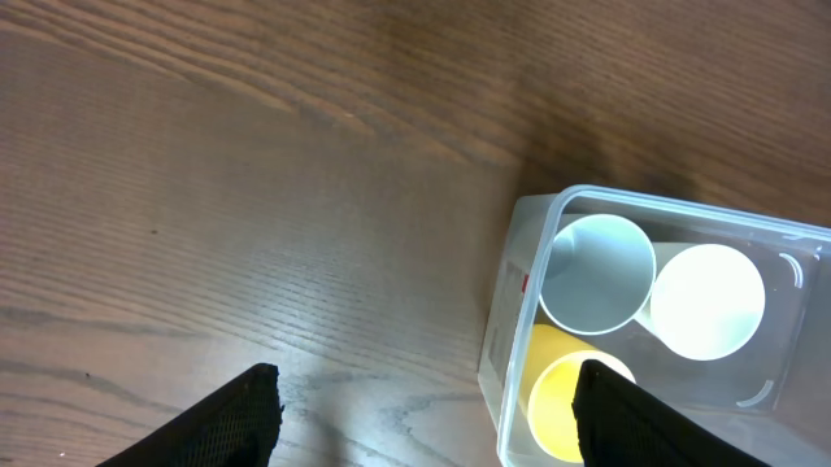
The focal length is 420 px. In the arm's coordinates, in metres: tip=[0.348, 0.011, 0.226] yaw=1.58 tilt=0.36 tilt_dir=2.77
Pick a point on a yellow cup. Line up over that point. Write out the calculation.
Yellow cup: pixel (558, 352)
Spot straight below the gripper: (374, 240)
Error right in the image ≈ 0.116 m
Error up in the image ≈ -0.064 m
Image right, in the arm's axes = (cos(yaw), sin(yaw)) = (cos(1.58), sin(1.58)) = (-0.009, 1.000)
Image up, in the arm's axes = (-sin(yaw), cos(yaw)) = (-1.000, -0.009)
Move = error right × image right + error up × image up = 0.116 × (-0.009, 1.000) + (-0.064) × (-1.000, -0.009) = (0.063, 0.117) m
Target = tip + move = (0.348, 0.011) + (0.063, 0.117) = (0.411, 0.128) m
Distance to move = √(0.063² + 0.117²) = 0.133 m
Lined up already (within 0.02 m)? 0.133 ≥ 0.02, so no
